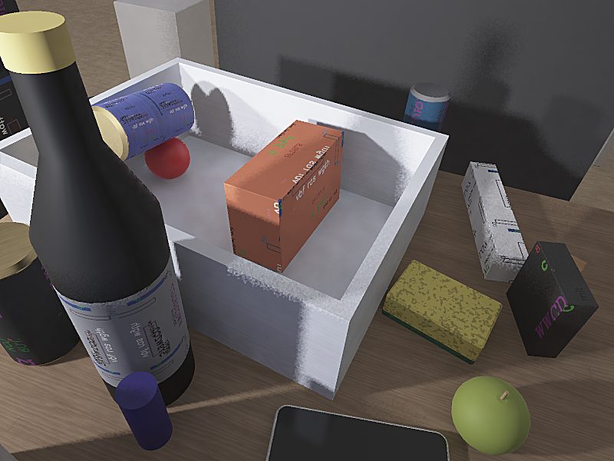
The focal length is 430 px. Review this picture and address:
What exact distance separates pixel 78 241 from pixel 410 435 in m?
0.29

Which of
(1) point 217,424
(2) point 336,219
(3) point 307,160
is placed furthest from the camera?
(2) point 336,219

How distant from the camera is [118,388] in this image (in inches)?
11.96

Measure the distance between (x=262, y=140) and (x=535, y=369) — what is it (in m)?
0.44

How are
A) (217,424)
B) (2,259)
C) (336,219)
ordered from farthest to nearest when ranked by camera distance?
(336,219) > (217,424) > (2,259)

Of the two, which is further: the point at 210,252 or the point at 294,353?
the point at 294,353

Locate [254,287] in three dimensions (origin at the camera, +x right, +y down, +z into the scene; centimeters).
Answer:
(-4.1, 4.4, 33.3)

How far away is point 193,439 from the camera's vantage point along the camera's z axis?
35.2 centimetres

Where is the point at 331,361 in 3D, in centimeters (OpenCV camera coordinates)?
(1.9, 10.5, 34.4)

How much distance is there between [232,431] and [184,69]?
0.48m

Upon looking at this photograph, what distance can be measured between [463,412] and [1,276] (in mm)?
365

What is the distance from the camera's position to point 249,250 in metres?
0.48

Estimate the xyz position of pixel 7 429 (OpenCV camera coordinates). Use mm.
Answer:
(-244, 161, 348)

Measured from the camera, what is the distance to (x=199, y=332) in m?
0.43

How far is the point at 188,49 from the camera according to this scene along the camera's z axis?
199.1 centimetres

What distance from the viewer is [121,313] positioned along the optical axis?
275 mm

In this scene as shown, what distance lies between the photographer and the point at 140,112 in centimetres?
48.6

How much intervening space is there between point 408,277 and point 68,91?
0.35 meters

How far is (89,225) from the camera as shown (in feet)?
0.77

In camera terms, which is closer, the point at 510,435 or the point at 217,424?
the point at 510,435

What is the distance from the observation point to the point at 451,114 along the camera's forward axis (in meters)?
0.84

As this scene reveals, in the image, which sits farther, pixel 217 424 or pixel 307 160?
pixel 307 160

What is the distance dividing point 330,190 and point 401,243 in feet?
0.44
